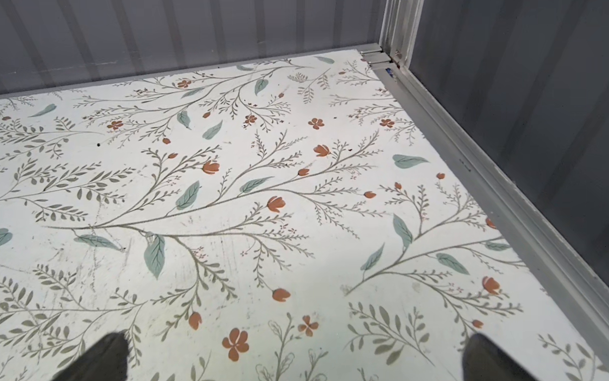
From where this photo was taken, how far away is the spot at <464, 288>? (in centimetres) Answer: 24.1 centimetres
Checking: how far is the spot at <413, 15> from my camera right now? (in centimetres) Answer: 45.2 centimetres
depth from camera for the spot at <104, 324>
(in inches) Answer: 8.8 inches
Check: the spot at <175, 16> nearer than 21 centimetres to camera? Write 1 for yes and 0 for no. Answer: 0
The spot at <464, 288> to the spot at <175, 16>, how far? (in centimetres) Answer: 41.8 centimetres
